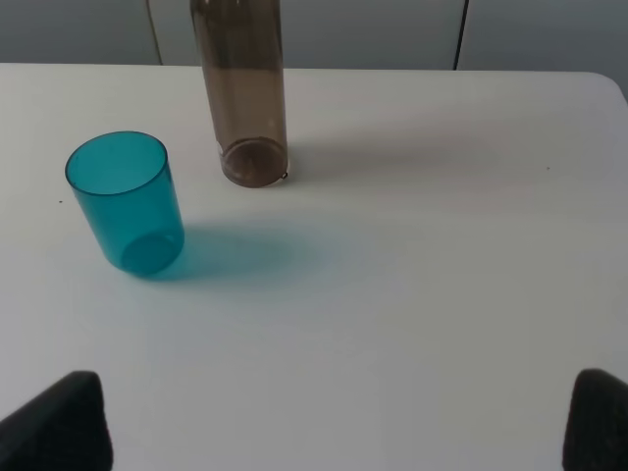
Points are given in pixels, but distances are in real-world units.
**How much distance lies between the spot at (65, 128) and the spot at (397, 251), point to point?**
34 cm.

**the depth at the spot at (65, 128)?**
58 cm.

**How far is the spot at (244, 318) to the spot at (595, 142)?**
38 cm.

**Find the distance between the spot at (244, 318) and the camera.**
44 cm.

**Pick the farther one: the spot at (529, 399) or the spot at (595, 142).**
The spot at (595, 142).

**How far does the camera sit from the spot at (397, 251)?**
48 cm.

